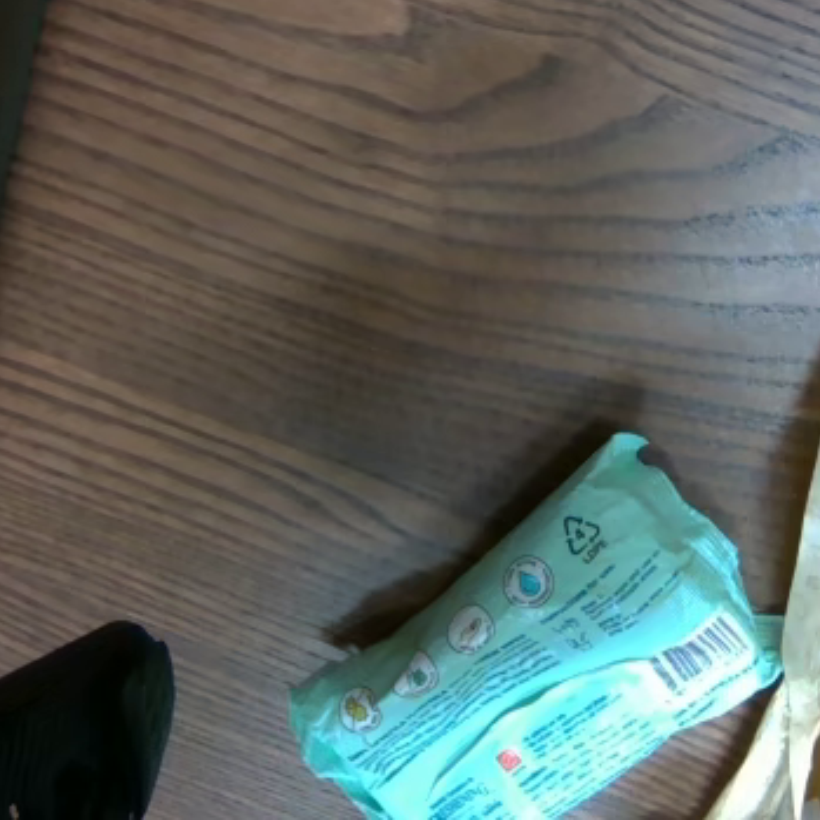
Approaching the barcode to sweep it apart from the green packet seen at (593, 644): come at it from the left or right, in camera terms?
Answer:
Left
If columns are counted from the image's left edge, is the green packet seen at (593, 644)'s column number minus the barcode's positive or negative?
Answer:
Negative
